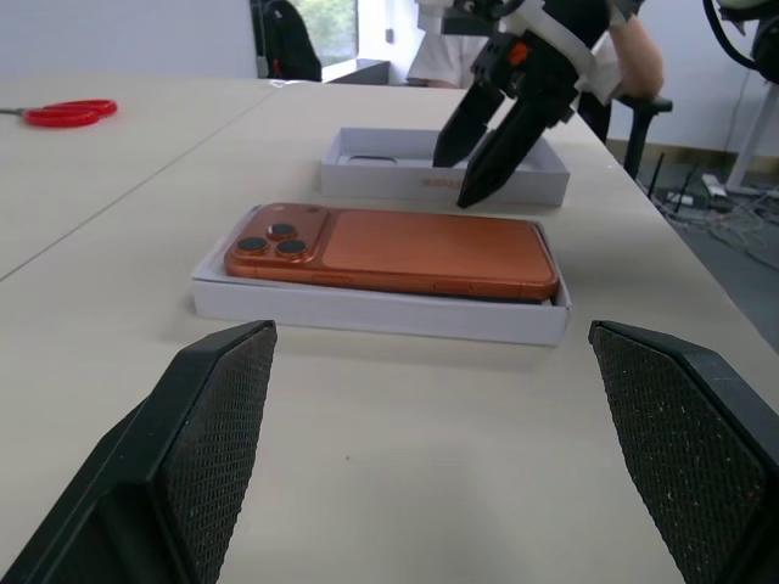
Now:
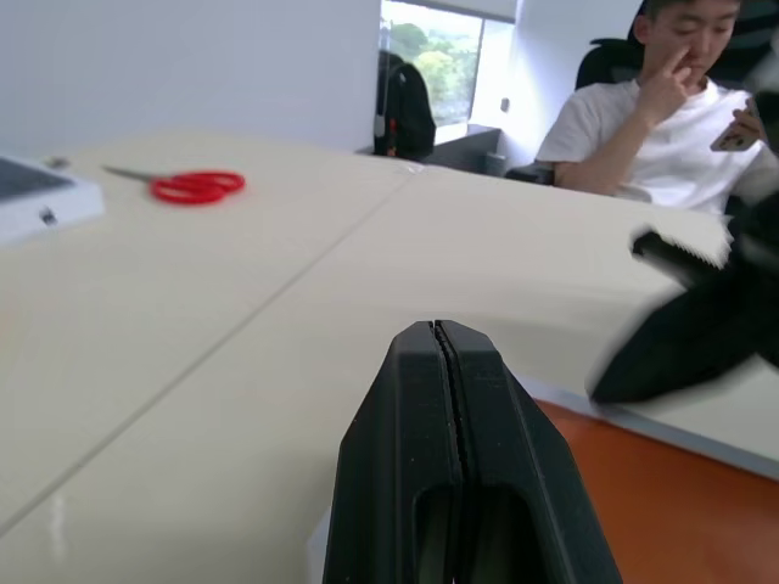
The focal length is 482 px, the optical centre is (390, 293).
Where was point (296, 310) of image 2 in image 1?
[169, 182]
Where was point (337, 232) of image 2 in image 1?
[206, 133]
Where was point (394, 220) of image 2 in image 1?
[259, 120]
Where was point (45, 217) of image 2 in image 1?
out of view
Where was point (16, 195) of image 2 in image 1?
out of view
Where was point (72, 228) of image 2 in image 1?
out of view
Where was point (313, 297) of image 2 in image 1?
[184, 173]
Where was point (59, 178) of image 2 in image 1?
out of view
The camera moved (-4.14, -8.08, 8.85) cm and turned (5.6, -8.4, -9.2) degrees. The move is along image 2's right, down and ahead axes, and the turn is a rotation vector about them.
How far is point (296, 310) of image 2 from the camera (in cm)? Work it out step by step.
In image 1: (169, 182)
Lens distortion: small
Corrected for the turn = (169, 182) rotated by (-5.6, 8.4, 9.2) degrees = (268, 209)
Disparity in y = 209 − 310 = -101 px
Pixels from centre = 209 − 293 = -84 px
Depth = (focal length × move down − pixels from centre × move ahead) ÷ disparity = (482 × (-8.08) − (-84) × 8.85) ÷ (-101) = (-3894.56 − (-743.4)) ÷ (-101) = -3151.16 ÷ (-101) = 31.2 cm
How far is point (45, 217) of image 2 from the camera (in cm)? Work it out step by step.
In image 1: out of view, so can't triangulate
Estimated depth ≈ 39.0 cm
